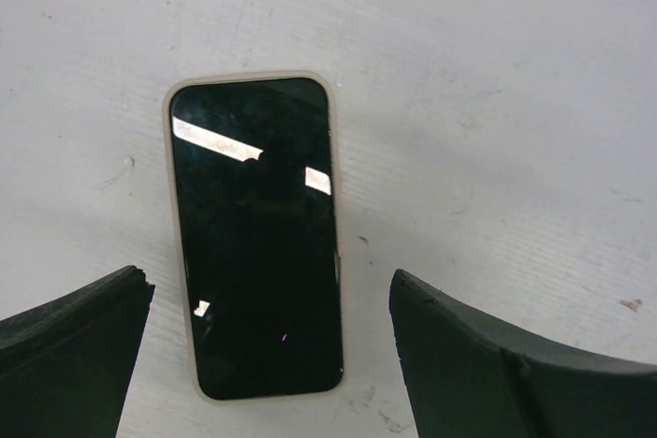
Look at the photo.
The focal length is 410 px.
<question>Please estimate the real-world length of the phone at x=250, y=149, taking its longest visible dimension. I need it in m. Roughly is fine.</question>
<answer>0.15 meters</answer>
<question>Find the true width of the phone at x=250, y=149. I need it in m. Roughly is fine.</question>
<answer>0.07 meters</answer>
